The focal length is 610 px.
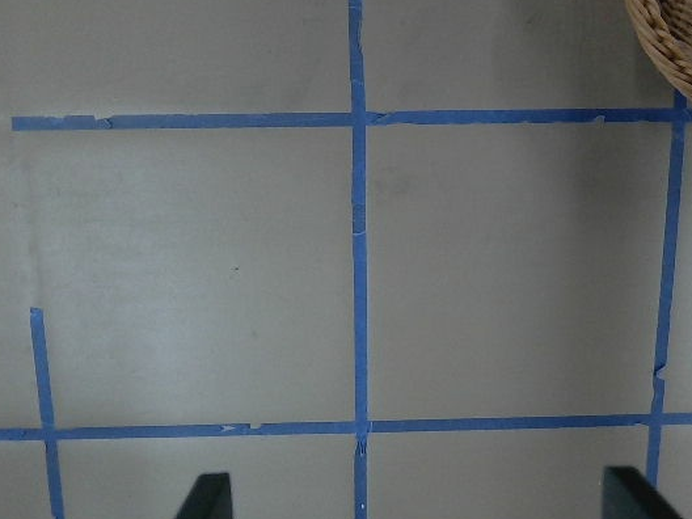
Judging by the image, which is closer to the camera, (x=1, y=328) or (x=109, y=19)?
(x=109, y=19)

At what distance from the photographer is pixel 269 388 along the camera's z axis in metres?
0.477

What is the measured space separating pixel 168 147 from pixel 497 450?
344 millimetres

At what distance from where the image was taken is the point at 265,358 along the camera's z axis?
0.472 meters

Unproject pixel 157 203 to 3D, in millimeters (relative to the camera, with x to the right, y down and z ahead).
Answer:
(-138, -41, 453)

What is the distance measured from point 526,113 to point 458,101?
5.0 cm

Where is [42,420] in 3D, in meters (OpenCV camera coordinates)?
(-0.237, 0.125, 0.483)

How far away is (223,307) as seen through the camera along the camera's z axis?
46.6cm

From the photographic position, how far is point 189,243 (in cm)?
45.8

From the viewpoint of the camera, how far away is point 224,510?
0.140m

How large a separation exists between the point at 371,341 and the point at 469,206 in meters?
0.127

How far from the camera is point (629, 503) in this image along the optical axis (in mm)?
126

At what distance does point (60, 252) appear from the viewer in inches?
18.10

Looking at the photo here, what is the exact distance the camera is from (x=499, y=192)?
1.473 ft

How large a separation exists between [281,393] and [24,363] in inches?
7.78

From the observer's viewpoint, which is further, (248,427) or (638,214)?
(248,427)

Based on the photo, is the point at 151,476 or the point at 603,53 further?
the point at 151,476

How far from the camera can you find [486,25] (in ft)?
1.408

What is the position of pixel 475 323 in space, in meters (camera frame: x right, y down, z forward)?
(0.100, 0.049, 0.466)

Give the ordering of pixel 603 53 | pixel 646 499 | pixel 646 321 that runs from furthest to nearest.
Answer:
pixel 646 321, pixel 603 53, pixel 646 499

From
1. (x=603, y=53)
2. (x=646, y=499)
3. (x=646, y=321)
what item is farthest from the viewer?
(x=646, y=321)

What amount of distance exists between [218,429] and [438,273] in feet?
0.694

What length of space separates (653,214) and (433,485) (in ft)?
0.896
